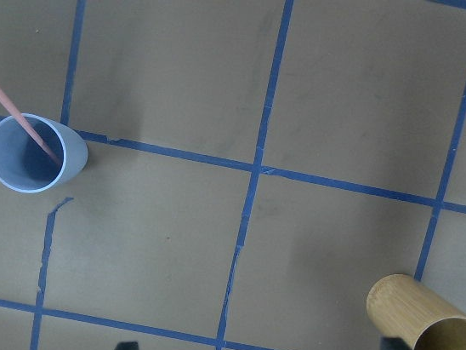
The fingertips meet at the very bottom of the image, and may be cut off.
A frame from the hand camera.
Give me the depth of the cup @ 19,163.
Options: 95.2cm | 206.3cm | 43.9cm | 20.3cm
43.9cm
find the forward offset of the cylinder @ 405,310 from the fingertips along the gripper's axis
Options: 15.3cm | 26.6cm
26.6cm
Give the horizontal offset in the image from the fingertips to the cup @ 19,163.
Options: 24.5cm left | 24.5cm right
24.5cm left
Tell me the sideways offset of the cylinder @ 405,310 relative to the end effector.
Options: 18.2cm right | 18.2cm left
18.2cm right
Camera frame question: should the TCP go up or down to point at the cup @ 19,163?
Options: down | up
up
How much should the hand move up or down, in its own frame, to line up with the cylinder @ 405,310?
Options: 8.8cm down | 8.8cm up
8.8cm down
